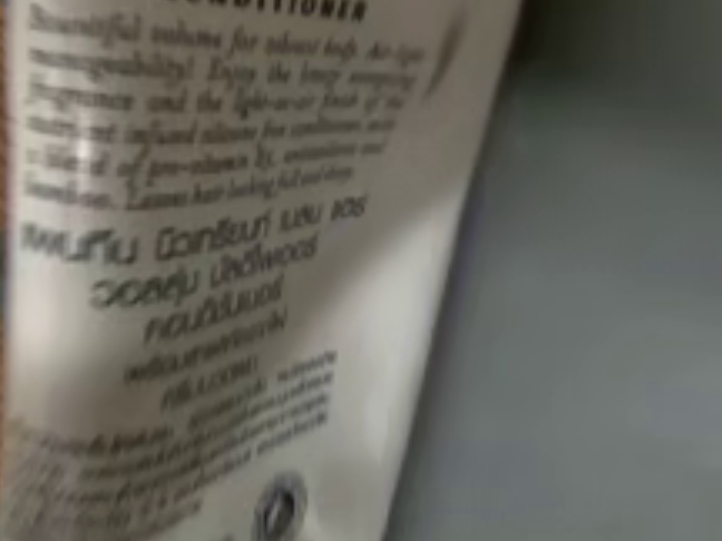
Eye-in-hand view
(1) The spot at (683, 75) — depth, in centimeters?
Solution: 11.4 centimeters
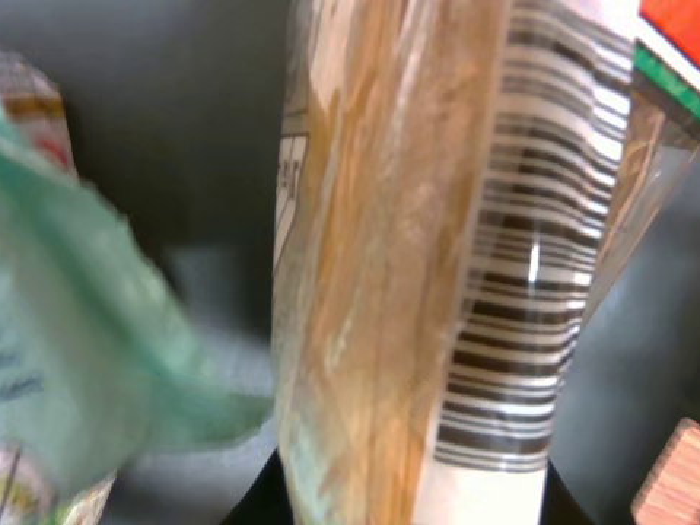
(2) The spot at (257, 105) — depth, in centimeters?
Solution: 10.3 centimeters
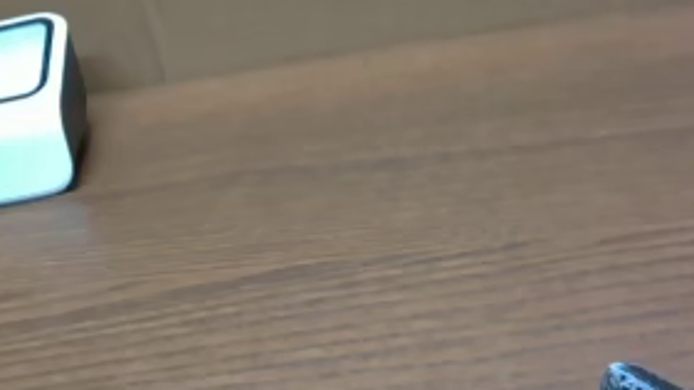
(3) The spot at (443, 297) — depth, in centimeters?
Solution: 38.9 centimeters
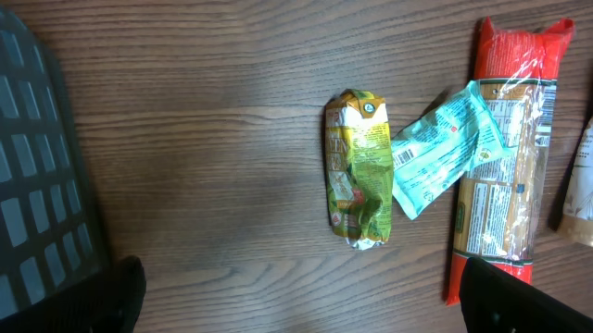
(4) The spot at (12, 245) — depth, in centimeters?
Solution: 16.3 centimeters
